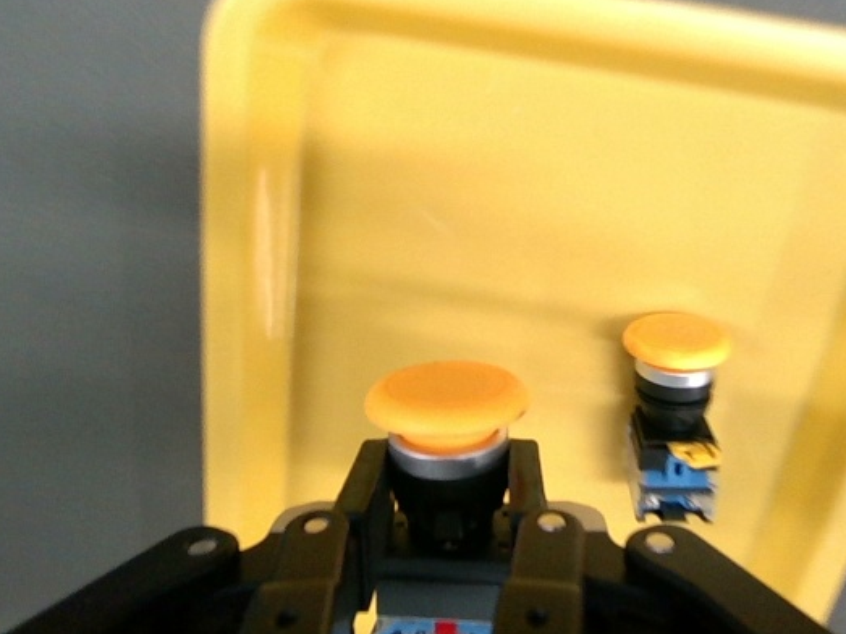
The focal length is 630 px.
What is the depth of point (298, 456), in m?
0.290
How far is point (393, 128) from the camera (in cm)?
23.9
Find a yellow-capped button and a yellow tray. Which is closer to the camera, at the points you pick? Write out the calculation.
Yellow-capped button: at (445, 398), depth ~ 14.8 cm
Yellow tray: at (523, 131), depth ~ 23.6 cm
Comparison: 14.8 < 23.6
Closer to the camera: yellow-capped button
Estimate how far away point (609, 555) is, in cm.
11.4
